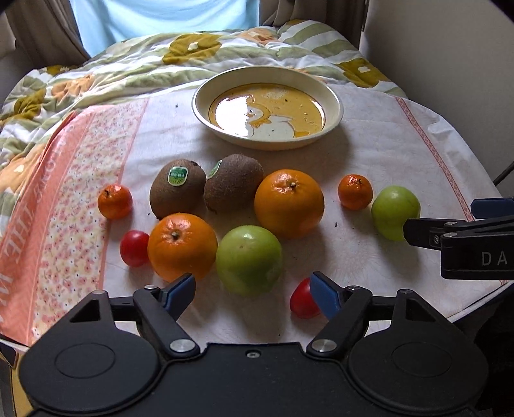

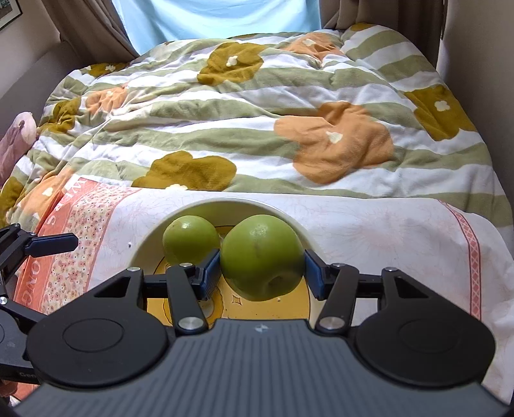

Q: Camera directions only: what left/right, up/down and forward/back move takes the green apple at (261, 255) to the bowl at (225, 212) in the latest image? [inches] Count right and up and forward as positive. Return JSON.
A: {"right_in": -1.4, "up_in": 0.6, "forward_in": 4.7}
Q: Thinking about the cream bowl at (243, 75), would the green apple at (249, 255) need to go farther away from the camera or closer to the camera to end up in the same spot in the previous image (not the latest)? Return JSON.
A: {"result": "farther"}
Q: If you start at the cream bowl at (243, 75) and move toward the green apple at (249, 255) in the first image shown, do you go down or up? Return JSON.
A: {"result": "down"}
